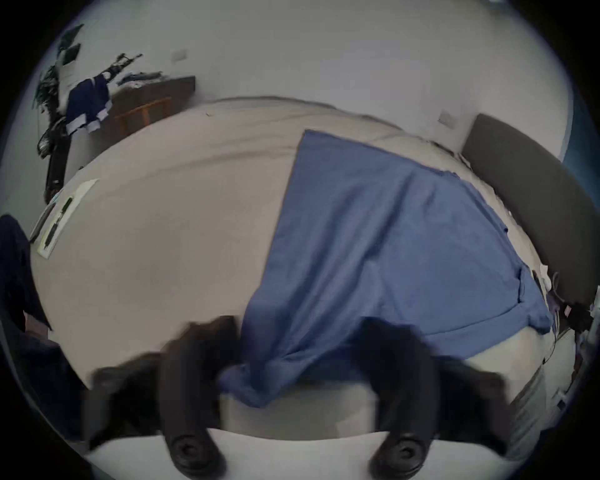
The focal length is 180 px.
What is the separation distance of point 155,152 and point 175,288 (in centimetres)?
37.5

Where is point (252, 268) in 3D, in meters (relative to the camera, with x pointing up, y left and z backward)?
(-0.024, 0.040, -0.145)

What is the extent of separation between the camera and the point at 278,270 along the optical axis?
0.482ft

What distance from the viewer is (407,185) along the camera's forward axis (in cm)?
29.4

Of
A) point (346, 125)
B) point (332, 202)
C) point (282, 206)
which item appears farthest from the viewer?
point (346, 125)

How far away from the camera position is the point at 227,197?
201 millimetres

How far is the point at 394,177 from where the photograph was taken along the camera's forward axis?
29.6 cm

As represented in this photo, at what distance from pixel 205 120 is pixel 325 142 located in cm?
44.1

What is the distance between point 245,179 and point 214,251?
0.407ft

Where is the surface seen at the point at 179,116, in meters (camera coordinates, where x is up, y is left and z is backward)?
(0.597, 0.579, -0.578)

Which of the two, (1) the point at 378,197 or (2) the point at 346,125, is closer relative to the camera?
(1) the point at 378,197

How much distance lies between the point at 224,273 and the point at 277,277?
45mm

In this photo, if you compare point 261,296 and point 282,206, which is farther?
point 282,206

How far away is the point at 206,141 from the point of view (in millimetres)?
324

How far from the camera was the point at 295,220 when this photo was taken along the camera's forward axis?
0.623 ft

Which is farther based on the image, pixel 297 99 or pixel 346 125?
pixel 297 99

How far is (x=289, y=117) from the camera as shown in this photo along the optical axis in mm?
532

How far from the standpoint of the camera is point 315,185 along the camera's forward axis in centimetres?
24.0

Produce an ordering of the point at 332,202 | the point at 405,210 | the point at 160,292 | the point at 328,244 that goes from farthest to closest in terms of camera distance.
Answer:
the point at 405,210, the point at 332,202, the point at 328,244, the point at 160,292

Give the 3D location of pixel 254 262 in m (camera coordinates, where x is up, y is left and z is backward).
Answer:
(-0.019, 0.039, -0.149)

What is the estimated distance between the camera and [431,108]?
830 mm

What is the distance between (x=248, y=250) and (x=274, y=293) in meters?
0.048

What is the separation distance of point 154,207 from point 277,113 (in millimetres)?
596
